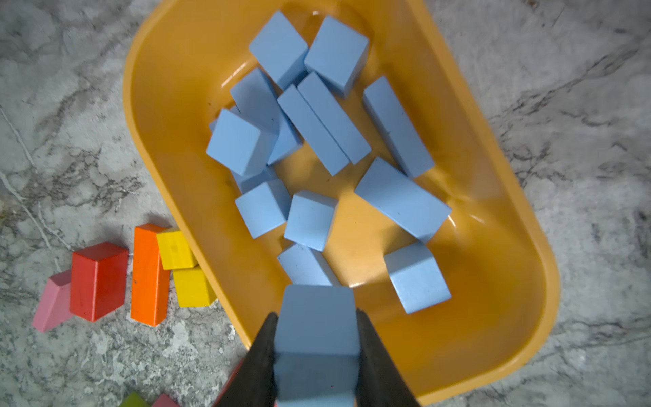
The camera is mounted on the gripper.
Q1. A vertical partition drawn in the image halfway between the blue block at (385, 188) and the small yellow cube at (177, 257) splits the picture in two. Which part holds the small yellow cube at (177, 257): right or left?
A) left
B) right
A1. A) left

Q2. Moving rightward in the image from the blue brick at (414, 273), is the gripper heading away from or toward the small yellow cube at (177, 257)?
A) away from
B) toward
A2. A) away from

